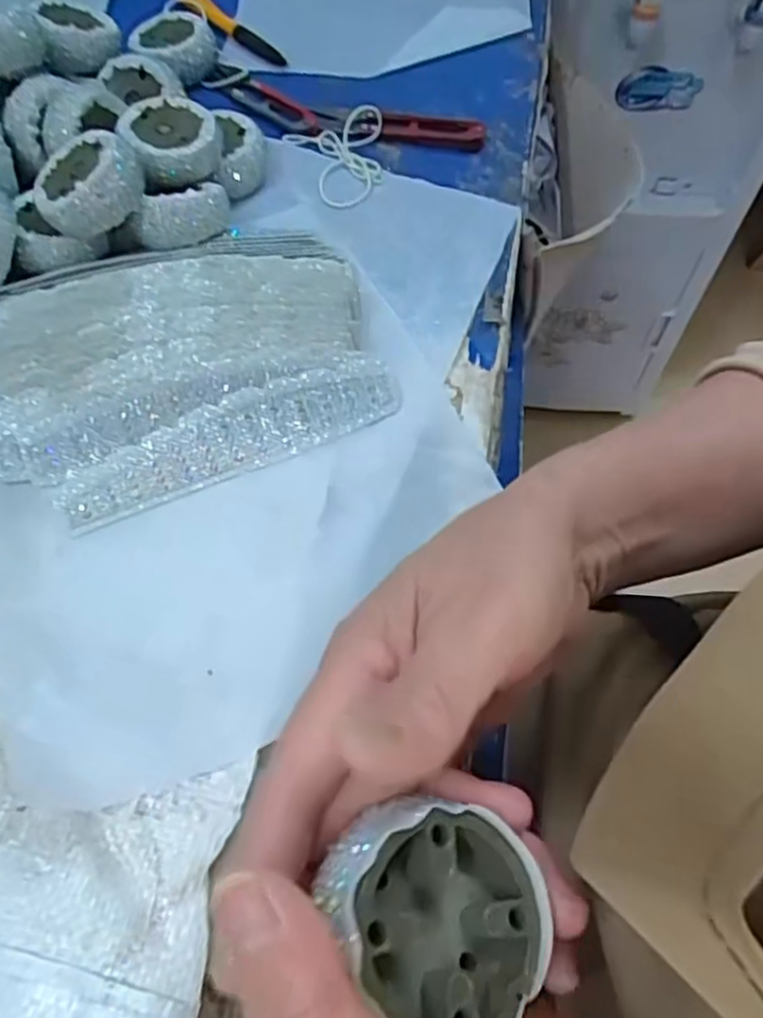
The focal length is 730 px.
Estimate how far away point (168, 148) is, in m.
0.376
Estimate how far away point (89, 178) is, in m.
0.345
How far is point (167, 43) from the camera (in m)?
0.454
